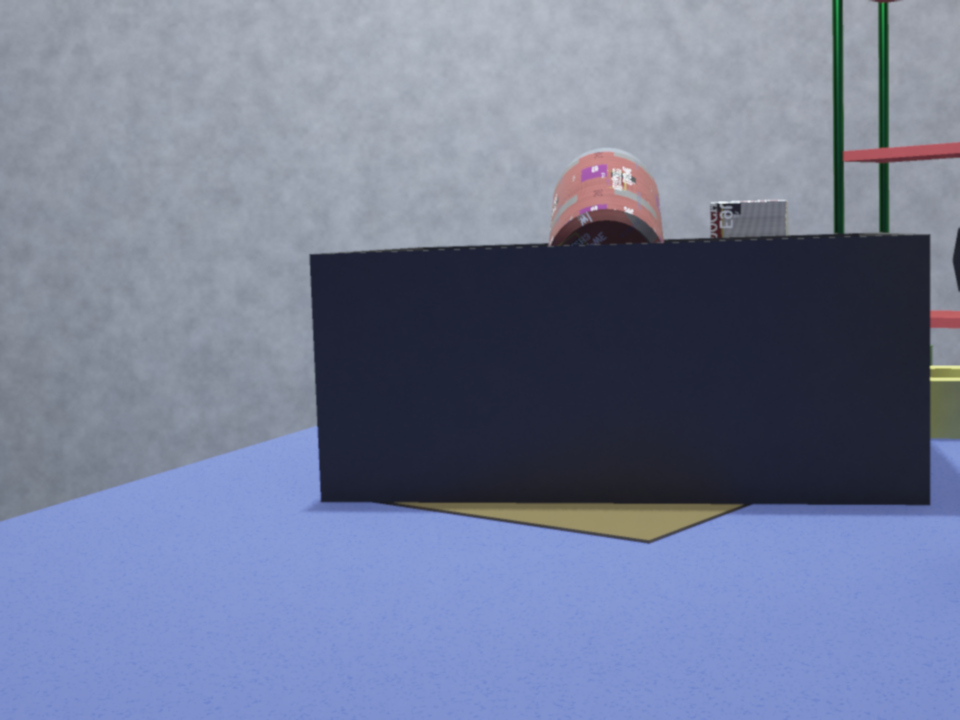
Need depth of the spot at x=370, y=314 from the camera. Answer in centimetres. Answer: 86.2 centimetres
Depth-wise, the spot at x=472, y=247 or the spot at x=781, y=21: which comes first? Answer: The spot at x=472, y=247
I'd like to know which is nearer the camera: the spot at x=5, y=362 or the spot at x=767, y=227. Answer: The spot at x=767, y=227
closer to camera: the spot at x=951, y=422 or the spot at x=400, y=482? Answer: The spot at x=400, y=482
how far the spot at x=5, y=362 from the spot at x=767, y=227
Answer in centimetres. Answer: 288.1 centimetres
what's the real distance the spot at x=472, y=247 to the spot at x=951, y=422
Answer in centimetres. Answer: 42.9 centimetres
